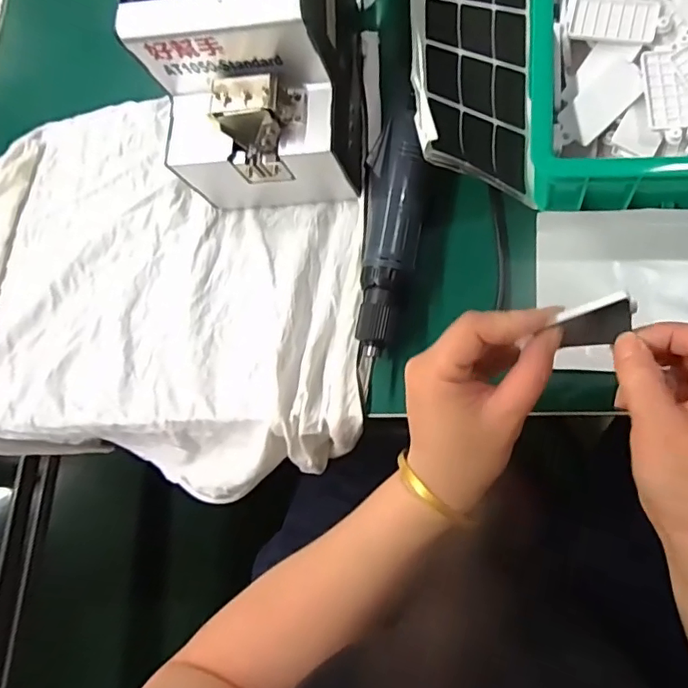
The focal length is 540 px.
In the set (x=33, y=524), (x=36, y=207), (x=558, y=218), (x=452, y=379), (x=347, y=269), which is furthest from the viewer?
(x=33, y=524)

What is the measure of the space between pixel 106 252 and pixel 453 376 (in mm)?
346

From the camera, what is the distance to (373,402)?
0.418 metres

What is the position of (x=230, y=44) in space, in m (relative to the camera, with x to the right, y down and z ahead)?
(-0.072, -0.200, 0.365)

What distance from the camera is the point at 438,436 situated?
30.5cm

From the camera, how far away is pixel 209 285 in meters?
0.475

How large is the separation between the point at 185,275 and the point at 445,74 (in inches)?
10.62

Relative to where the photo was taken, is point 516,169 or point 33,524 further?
point 33,524

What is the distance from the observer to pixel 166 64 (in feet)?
1.274

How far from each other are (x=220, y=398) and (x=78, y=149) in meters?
0.279

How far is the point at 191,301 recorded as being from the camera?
1.554ft

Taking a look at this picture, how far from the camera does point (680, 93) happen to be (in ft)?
1.050

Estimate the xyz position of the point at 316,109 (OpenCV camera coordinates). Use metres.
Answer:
(-0.017, -0.171, 0.390)

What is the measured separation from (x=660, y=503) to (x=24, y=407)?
479 mm

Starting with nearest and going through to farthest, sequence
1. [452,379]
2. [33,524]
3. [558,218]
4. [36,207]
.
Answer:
[452,379] < [558,218] < [36,207] < [33,524]

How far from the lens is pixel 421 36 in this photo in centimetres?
40.9

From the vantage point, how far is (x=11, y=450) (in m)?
0.556

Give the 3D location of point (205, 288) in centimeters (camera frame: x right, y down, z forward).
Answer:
(-10.8, -4.9, 47.5)

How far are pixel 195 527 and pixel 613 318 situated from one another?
40.35 inches

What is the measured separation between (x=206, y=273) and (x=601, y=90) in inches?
13.53

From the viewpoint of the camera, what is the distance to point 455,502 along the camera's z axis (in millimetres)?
312

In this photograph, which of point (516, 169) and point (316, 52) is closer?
point (316, 52)

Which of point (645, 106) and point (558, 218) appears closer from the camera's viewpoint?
point (645, 106)
